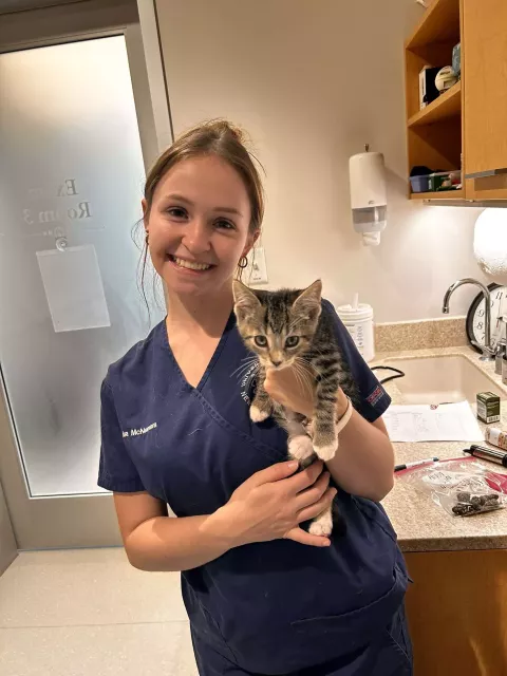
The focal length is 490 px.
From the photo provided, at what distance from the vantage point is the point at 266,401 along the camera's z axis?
2.86 feet

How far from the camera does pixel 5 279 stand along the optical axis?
2.47 meters

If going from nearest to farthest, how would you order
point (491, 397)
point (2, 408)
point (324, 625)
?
point (324, 625) → point (491, 397) → point (2, 408)

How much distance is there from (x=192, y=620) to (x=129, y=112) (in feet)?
6.93

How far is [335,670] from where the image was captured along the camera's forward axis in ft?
2.94

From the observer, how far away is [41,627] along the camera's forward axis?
88.2 inches

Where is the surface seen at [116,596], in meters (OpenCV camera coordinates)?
(-0.66, 1.24, 2.38)

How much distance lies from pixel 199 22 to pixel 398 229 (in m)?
1.21

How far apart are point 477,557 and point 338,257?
4.72 ft

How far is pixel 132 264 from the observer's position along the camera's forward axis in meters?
2.46

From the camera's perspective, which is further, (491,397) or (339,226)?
(339,226)

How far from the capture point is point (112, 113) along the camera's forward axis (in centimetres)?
229

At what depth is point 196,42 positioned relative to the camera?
206 cm

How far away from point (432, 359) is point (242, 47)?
157cm

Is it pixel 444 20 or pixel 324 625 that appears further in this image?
pixel 444 20

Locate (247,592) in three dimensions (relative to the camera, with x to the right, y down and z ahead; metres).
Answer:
(-0.01, 0.45, 0.88)

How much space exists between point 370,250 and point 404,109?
595 mm

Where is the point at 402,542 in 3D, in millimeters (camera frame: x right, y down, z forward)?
(327, 447, 1081)

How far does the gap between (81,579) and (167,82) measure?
2408 mm

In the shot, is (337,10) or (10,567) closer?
(337,10)

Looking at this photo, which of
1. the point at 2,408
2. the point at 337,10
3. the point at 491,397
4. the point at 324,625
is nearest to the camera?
the point at 324,625

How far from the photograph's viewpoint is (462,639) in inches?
45.4

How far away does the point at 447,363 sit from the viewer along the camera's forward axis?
222cm
